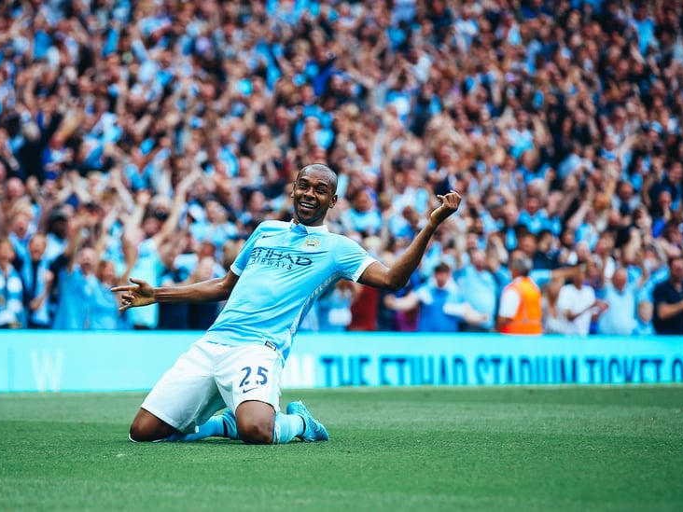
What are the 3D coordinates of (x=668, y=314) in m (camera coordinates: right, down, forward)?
(5.37, 0.97, 21.01)

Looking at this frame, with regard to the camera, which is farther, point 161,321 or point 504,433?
point 161,321

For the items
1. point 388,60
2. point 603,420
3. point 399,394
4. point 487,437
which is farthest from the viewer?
point 388,60

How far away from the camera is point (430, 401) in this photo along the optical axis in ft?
47.2

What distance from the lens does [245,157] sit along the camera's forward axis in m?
20.7

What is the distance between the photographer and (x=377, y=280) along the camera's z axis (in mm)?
8294

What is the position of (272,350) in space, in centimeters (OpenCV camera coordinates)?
(-46, 64, 854)

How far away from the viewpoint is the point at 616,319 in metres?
20.6

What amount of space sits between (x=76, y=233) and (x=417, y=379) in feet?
18.1

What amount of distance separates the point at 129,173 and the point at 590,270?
742 centimetres

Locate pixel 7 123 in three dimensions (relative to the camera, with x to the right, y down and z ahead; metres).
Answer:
(-4.92, -1.96, 18.56)

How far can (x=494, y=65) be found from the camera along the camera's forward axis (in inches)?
1017

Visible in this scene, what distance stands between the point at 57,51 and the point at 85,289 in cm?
533

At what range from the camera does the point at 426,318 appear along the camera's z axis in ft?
62.6

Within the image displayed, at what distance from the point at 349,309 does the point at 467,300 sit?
205 centimetres

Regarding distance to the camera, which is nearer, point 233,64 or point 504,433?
point 504,433

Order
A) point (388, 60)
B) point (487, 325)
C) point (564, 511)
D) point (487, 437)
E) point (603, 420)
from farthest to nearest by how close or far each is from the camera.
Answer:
point (388, 60)
point (487, 325)
point (603, 420)
point (487, 437)
point (564, 511)

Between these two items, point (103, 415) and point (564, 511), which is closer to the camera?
point (564, 511)

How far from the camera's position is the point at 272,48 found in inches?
917

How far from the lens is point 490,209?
22053mm

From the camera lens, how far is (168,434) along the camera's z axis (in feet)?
28.0

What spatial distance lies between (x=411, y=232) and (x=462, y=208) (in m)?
1.91

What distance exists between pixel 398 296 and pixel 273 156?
10.8ft
